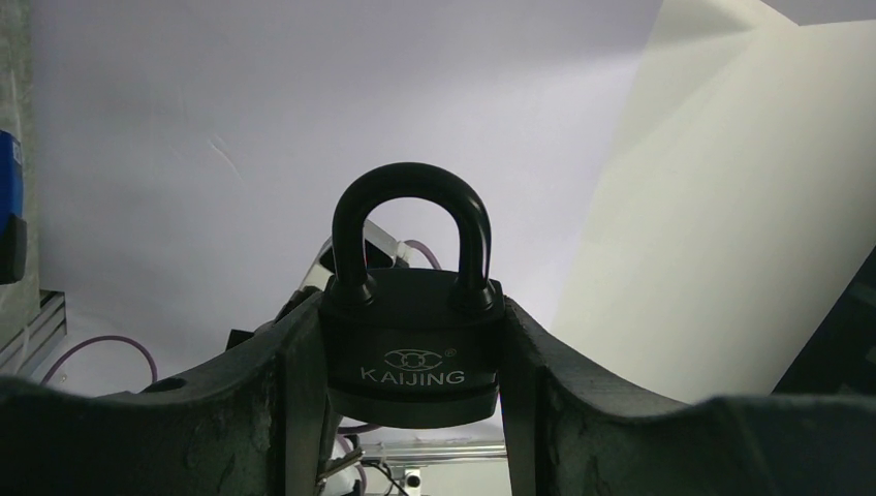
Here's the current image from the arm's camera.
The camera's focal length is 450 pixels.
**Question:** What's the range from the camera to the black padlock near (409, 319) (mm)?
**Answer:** Somewhere near 123 mm.

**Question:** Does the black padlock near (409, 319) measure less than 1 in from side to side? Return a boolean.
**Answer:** false

